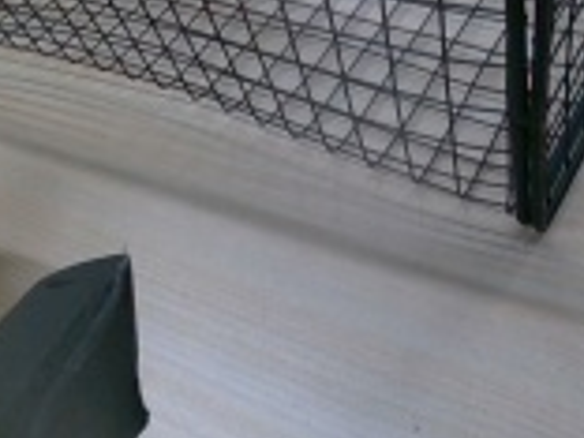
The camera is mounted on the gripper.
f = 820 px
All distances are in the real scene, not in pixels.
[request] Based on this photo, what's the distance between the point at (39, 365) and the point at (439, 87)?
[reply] The Euclidean distance from the point at (39, 365) to the point at (439, 87) measures 0.176 meters.
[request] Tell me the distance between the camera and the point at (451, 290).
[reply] Relative to the camera, the point at (451, 290) sits at a depth of 0.188 meters.
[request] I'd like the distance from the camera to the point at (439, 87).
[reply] Relative to the camera, the point at (439, 87) sits at a depth of 0.230 meters.
